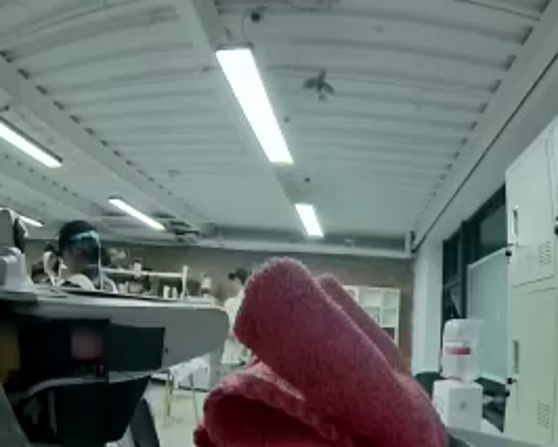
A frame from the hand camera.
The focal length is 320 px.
Q: how much further back is the spot at (361, 280) compared to the spot at (494, 112)
Measure in m.
A: About 2.44 m.
Q: Tell me how far into the scene the spot at (491, 200) sits, measured from the camera. Measure in m.
A: Its depth is about 2.73 m.
Q: How far do you reckon the spot at (254, 43) is from the spot at (494, 112) in m?
A: Close to 1.70 m.
Q: distance camera the spot at (410, 7)
Measure in m.
A: Maybe 1.50 m.
Q: How far from the camera would you say the spot at (254, 43) is in m?
A: Approximately 2.05 m.
